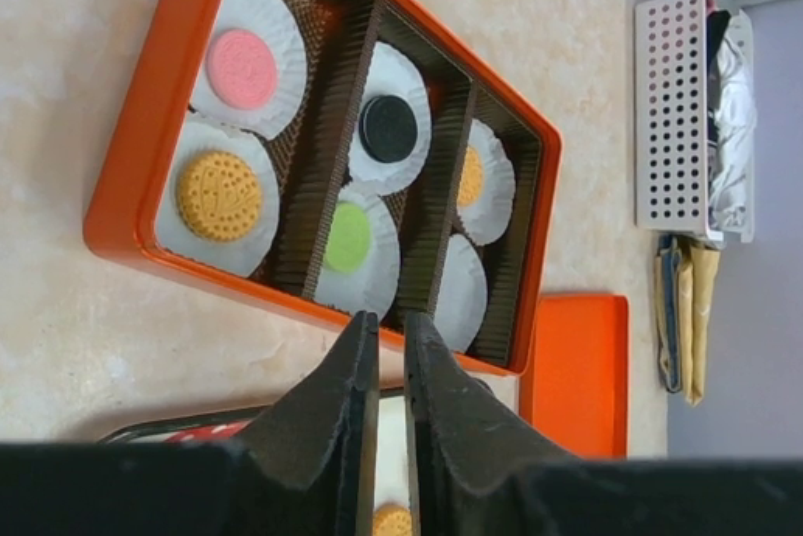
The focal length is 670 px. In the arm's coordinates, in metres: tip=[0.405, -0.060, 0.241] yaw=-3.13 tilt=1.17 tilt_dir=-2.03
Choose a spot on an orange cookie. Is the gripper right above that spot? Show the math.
Orange cookie: pixel (221, 198)
Where the gripper would land: (28, 312)
Error right in the picture: about 0.088 m
Error up in the picture: about 0.060 m
Picture right, in the arm's axes = (cos(yaw), sin(yaw)) = (cos(-3.13), sin(-3.13)) = (-1.000, -0.012)
Picture up, in the arm's axes = (-sin(yaw), cos(yaw)) = (0.012, -1.000)
Move = error right * picture right + error up * picture up = 0.088 * (-1.000, -0.012) + 0.060 * (0.012, -1.000) = (-0.087, -0.061) m
Goal = tip + move = (0.405, -0.060) + (-0.087, -0.061) = (0.318, -0.121) m
Length of the move = sqrt((-0.087)^2 + (-0.061)^2) = 0.106 m
Lined up (within 0.02 m)? 0.106 >= 0.02, so no
